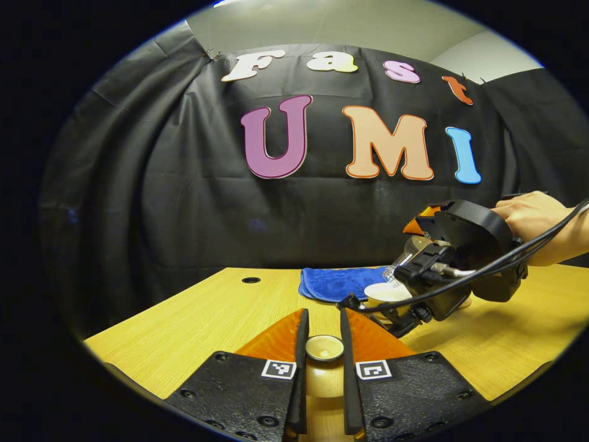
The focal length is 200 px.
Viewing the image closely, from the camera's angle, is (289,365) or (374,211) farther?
(374,211)

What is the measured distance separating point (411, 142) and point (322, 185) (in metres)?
0.387

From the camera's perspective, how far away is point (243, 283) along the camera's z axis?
48.1cm

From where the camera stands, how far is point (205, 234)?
0.642 meters

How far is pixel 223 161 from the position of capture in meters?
0.638

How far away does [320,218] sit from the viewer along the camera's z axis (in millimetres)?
612

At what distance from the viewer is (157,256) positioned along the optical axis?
578 mm

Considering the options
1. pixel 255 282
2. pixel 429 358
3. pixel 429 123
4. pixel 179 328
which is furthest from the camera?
pixel 429 123

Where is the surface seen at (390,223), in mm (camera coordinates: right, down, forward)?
(313, 9, 588)

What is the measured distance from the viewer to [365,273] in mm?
423

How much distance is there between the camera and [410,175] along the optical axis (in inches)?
22.49

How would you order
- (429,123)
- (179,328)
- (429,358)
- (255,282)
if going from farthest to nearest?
(429,123) > (255,282) > (179,328) > (429,358)

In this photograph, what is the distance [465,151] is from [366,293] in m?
0.812

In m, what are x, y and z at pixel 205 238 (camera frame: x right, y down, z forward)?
(-0.318, 0.067, 0.642)

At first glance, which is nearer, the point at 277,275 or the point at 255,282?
the point at 255,282

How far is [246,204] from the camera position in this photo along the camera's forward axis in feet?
2.091

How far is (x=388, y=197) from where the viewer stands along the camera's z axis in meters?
0.585

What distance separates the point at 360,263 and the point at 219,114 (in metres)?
0.831

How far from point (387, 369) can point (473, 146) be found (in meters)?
1.002

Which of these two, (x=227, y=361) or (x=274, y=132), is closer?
(x=227, y=361)

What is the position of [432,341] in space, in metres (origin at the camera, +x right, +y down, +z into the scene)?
(0.172, 0.182, 0.162)

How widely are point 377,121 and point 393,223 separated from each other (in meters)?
0.425

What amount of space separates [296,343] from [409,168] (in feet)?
2.239
